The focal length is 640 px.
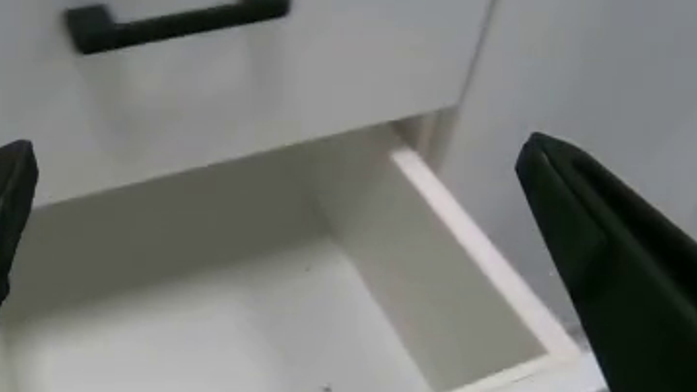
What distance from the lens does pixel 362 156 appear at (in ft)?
1.578

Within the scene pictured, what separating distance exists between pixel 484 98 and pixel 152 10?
0.244m

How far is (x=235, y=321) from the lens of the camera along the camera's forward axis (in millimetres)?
487

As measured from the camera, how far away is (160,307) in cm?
48.3

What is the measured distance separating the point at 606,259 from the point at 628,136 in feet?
1.678

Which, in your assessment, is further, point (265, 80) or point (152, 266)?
point (152, 266)

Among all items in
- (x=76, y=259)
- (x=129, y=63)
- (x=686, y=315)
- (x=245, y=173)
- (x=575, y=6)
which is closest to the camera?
(x=686, y=315)

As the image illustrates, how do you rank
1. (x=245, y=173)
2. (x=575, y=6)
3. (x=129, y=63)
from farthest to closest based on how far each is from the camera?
(x=245, y=173) → (x=575, y=6) → (x=129, y=63)

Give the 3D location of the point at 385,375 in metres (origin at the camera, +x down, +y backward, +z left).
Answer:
(0.131, -0.476, -0.024)

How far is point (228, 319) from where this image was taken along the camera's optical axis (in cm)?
48.7

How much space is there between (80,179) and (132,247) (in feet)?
0.692

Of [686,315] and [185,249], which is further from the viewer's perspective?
[185,249]

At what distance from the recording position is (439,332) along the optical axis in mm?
452

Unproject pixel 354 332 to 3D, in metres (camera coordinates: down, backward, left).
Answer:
(0.105, -0.497, -0.002)

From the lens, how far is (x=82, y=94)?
289 mm

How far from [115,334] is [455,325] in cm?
24.7

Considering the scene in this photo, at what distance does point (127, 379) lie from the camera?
44.0cm

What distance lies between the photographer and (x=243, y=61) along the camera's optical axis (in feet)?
1.065

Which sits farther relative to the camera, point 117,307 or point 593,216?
point 117,307

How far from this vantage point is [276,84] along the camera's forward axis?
347 millimetres

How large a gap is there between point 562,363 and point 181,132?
220 mm

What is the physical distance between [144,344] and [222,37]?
0.259m

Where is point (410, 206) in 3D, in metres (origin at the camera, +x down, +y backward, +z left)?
(0.007, -0.440, -0.039)
